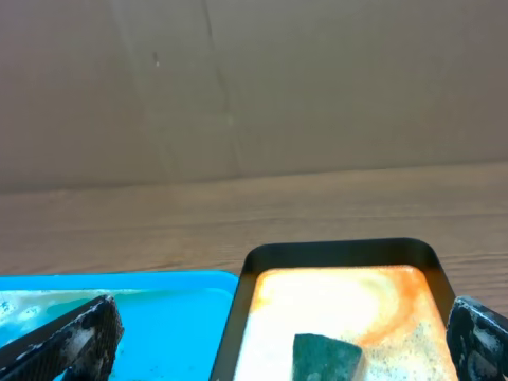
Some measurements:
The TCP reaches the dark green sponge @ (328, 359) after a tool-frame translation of thirty-four millimetres to the right, one hundred forty-four millimetres down and one hundred three millimetres forward.
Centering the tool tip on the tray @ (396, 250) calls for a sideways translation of one hundred eighteen millimetres to the right.
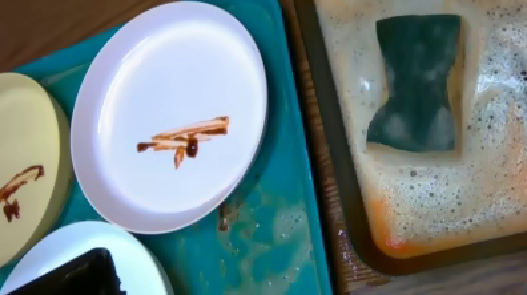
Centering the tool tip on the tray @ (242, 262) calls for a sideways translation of fifty-six millimetres to the left.
